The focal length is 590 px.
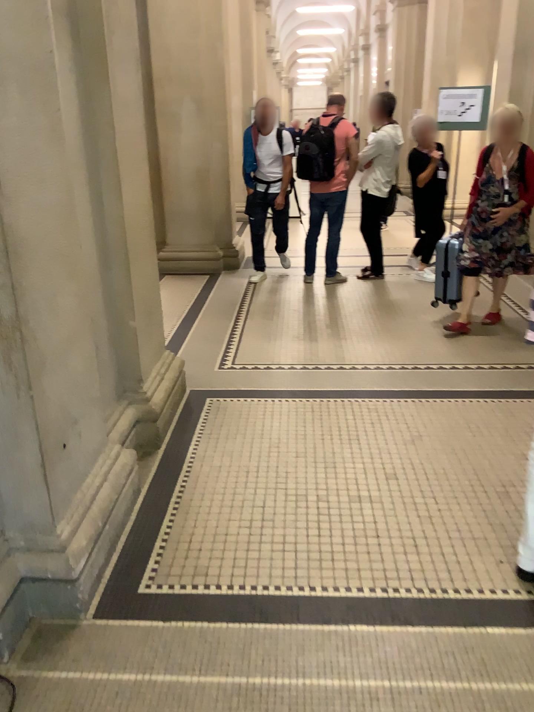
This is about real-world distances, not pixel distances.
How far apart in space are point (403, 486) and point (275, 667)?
108 centimetres

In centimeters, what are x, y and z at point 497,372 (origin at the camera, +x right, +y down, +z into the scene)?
(144, 12, 370)

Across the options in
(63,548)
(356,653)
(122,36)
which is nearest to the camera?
(356,653)

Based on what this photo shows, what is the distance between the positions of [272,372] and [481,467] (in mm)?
1493

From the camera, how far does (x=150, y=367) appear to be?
123 inches

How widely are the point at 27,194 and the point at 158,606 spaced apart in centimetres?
134

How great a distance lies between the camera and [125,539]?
7.41 feet

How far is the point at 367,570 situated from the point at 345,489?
503 millimetres

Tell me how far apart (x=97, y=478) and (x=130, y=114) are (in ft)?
5.31

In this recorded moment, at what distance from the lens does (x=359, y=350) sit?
4117 mm

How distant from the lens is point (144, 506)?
2.47m

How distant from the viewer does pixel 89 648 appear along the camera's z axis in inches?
70.2

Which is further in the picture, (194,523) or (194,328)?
(194,328)

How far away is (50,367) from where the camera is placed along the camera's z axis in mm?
1828

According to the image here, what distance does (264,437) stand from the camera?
301 cm

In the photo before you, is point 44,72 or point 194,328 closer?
point 44,72

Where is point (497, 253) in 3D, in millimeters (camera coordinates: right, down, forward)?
(1681, -738, 4324)

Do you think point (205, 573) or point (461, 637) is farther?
point (205, 573)

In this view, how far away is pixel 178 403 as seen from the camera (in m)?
3.36

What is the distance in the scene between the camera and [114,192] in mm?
2590

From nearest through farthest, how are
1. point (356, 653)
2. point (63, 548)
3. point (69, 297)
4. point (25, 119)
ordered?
point (25, 119) → point (356, 653) → point (63, 548) → point (69, 297)

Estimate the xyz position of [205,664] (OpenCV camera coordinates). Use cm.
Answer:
(-18, 91, 172)

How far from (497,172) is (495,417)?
6.17 ft
